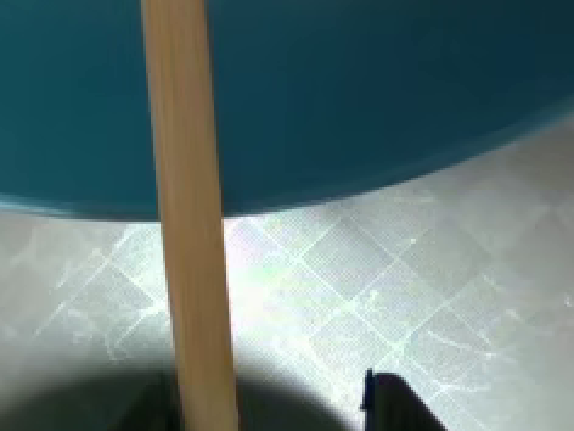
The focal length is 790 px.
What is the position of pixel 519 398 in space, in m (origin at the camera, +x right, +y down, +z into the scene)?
(0.043, 0.034, 0.152)

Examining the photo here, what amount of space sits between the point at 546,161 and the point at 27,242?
95mm

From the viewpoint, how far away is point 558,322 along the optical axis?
5.76 inches

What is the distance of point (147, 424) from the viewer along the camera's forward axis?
86 millimetres

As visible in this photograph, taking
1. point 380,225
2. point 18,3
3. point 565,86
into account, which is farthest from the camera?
point 380,225

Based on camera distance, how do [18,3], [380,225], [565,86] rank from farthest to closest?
[380,225], [18,3], [565,86]

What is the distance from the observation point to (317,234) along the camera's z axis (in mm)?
144

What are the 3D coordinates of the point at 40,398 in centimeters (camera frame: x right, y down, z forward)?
(-5.0, 3.6, 15.9)

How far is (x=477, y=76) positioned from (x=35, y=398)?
0.11 m

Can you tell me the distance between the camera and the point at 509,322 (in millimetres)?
147

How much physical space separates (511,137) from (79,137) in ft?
0.17

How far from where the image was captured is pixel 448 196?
0.459 ft

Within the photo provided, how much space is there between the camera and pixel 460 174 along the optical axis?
139mm

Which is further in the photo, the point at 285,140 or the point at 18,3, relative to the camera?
the point at 18,3

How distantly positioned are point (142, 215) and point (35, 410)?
0.09m

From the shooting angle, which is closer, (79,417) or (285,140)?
(285,140)

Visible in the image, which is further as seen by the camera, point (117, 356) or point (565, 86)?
point (117, 356)

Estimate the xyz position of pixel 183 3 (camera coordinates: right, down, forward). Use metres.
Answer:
(-0.011, -0.023, 0.082)

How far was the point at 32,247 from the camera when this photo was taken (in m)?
0.15

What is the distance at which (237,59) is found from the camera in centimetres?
10.4

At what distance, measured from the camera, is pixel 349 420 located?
156mm

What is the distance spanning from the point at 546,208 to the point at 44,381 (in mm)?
101

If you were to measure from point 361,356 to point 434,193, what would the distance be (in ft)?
0.11
